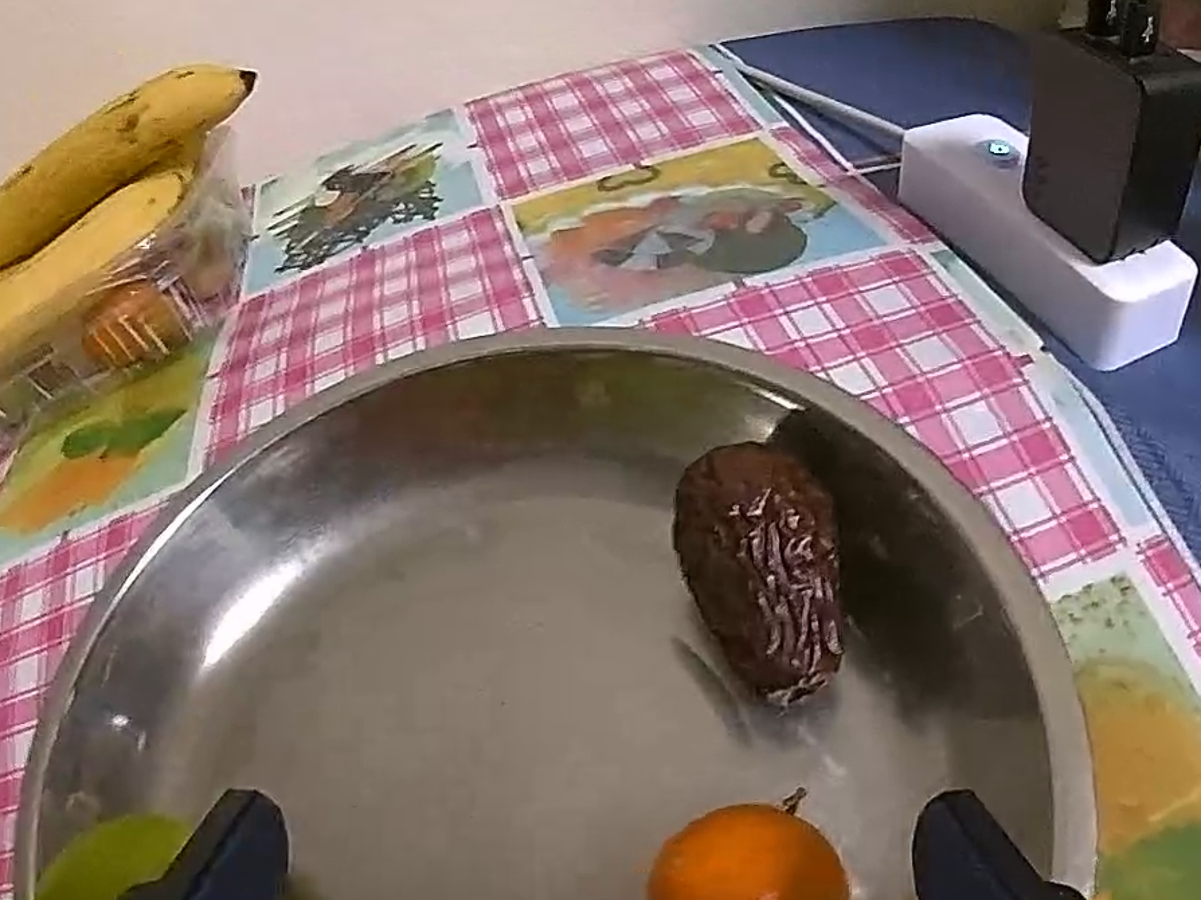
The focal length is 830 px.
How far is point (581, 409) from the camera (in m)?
0.213
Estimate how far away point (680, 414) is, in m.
0.203
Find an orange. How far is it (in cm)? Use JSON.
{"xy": [750, 893], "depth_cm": 12.9}
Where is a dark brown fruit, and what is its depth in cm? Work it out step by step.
Pixel: (750, 512)
Endpoints: (751, 443), (762, 697)
Size in the image = √((762 - 751)² + (697 - 443)²) = 254 px
Actual size ≈ 5.4 cm
Depth = focal length · actual size / size in the image = 830 · 5.4 / 254 = 17.6 cm
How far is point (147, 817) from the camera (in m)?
0.159
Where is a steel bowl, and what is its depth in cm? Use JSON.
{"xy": [422, 621], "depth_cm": 21.0}
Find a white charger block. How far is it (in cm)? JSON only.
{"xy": [1117, 312], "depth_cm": 20.2}
